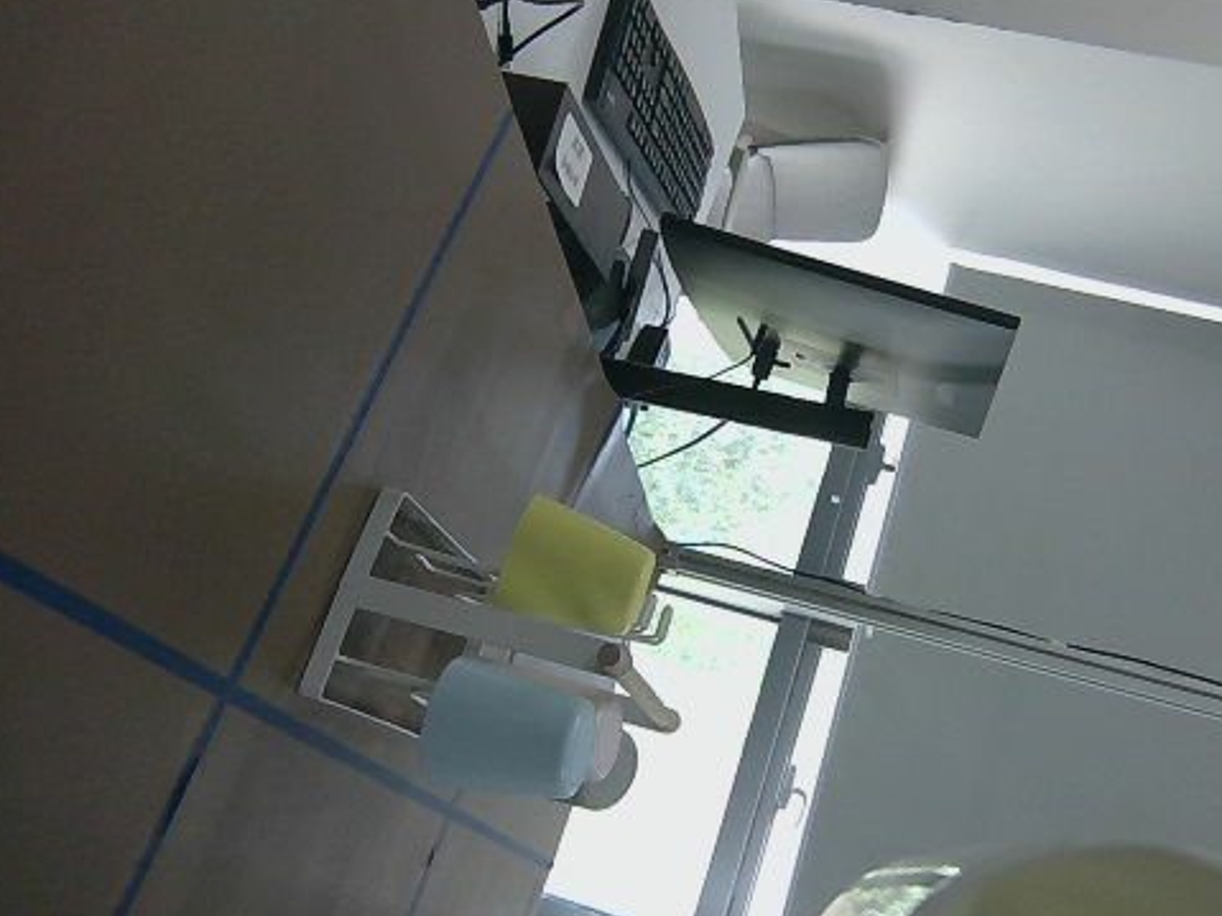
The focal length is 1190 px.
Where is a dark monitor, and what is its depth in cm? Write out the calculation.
Location: (917, 355)
Endpoints: (685, 289), (996, 380)
Apparent size = √((996 - 685)² + (380 - 289)²) = 324 px
Physical size ≈ 31.2 cm
Distance from the camera = focal length · physical size / apparent size = 1190 · 31.2 / 324 = 114.6 cm
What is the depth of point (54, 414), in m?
0.448
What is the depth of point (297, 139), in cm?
55.1
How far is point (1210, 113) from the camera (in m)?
2.232
